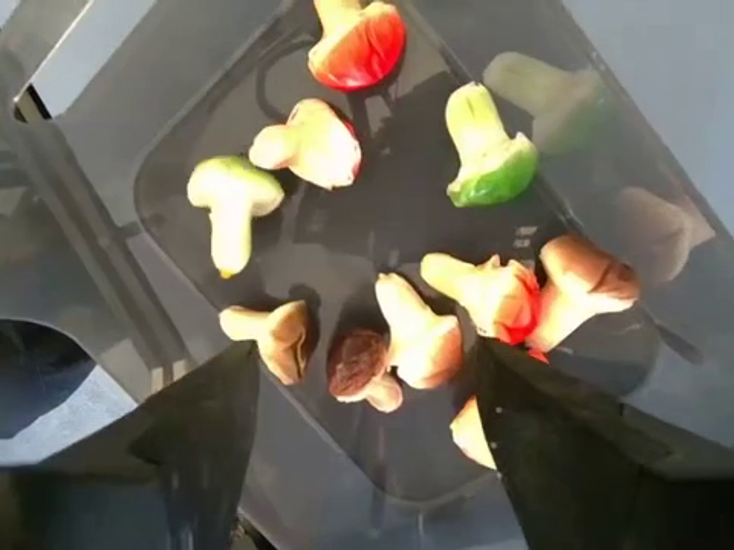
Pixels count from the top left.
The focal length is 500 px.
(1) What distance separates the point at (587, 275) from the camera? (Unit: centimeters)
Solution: Around 14.5 centimeters.
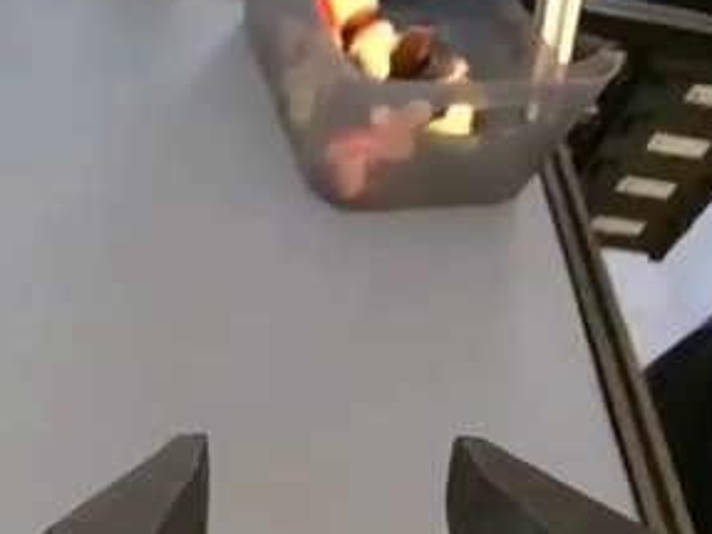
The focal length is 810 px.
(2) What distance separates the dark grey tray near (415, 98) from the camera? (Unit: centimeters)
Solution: Around 35.6 centimeters.
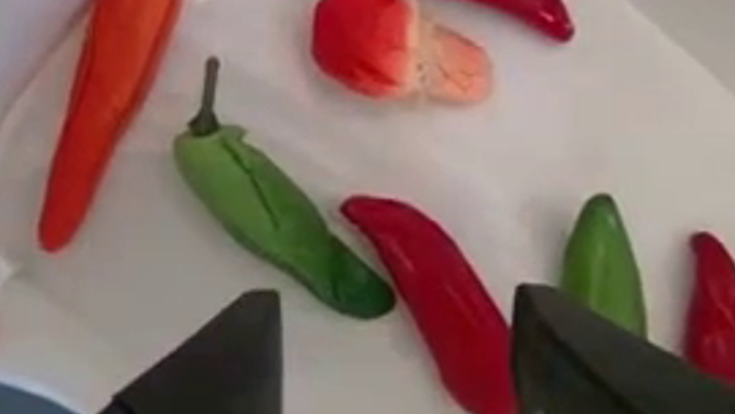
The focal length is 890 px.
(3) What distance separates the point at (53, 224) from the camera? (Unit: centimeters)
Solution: Around 16.1 centimeters.
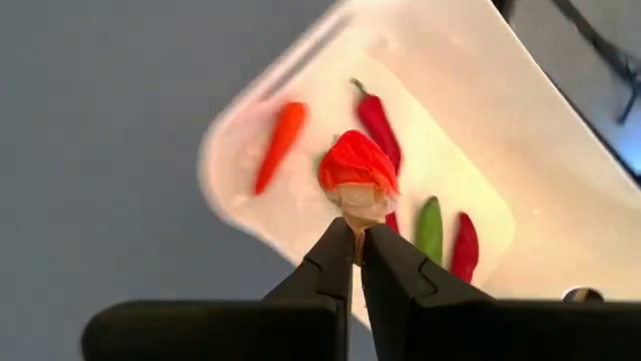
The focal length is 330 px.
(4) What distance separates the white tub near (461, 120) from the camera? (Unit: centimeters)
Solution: Around 21.4 centimeters.
